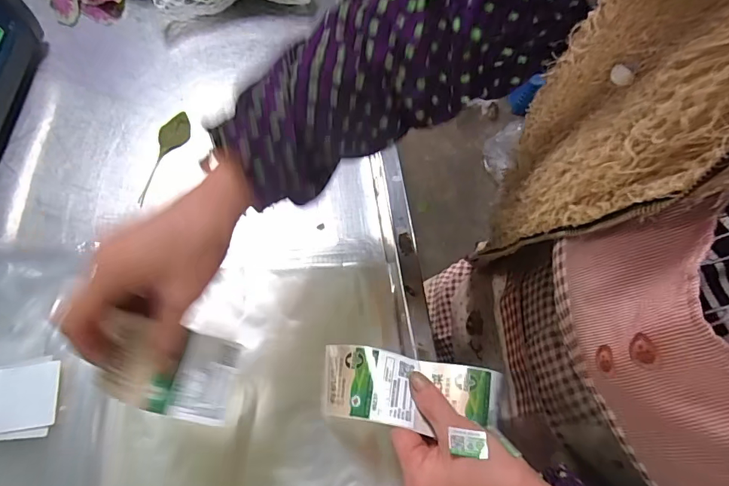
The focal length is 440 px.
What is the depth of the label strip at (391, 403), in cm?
35.7
